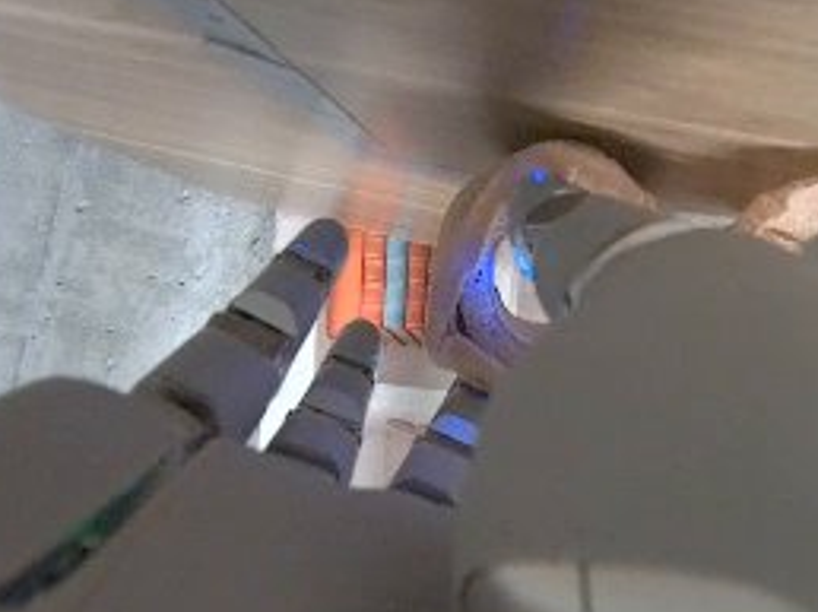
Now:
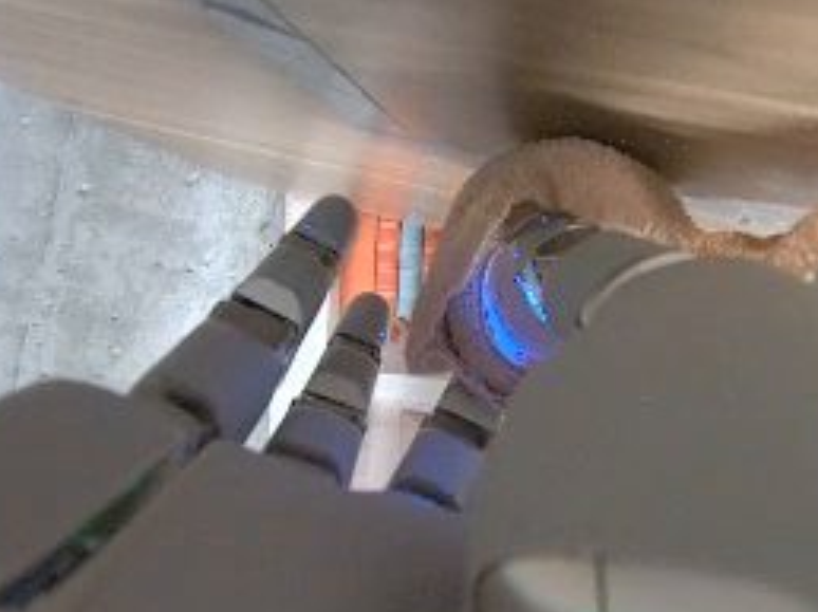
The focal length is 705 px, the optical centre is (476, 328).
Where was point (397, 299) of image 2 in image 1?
[384, 313]
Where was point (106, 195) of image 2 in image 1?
[102, 211]
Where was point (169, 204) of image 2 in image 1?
[163, 220]
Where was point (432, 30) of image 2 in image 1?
[408, 64]
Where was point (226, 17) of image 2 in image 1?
[226, 50]
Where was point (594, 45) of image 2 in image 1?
[545, 79]
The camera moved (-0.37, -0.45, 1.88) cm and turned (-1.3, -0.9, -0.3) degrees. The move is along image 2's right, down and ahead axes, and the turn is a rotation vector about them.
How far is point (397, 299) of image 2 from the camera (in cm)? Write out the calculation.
In image 1: (384, 313)
Lens distortion: small
With the camera's turn undone = (384, 313) rotated by (1.3, 0.9, 0.3) degrees = (395, 297)
Disparity in x = 395 - 397 = -2 px, too small to triangulate
Estimated depth ≈ 52.6 cm
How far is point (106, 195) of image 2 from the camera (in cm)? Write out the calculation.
In image 1: (102, 211)
Lens distortion: small, but non-square pixels can throw off triangulation
Estimated depth ≈ 41.5 cm
